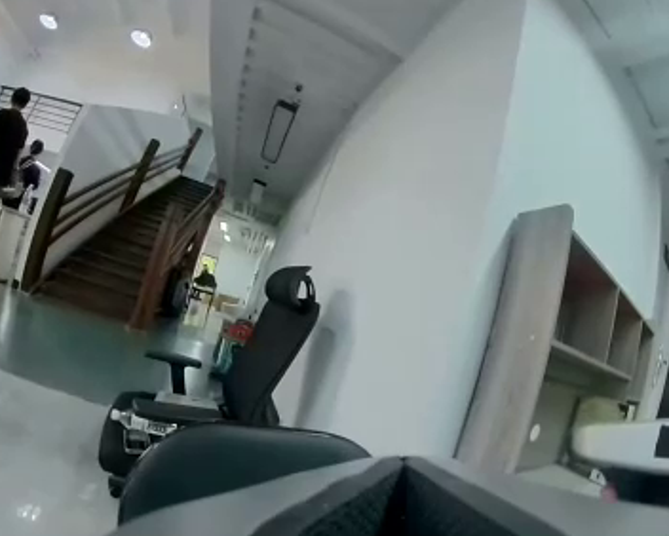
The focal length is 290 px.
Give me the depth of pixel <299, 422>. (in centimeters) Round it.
about 115 centimetres
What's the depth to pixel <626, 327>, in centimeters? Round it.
about 61 centimetres
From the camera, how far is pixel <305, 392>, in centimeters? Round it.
about 120 centimetres
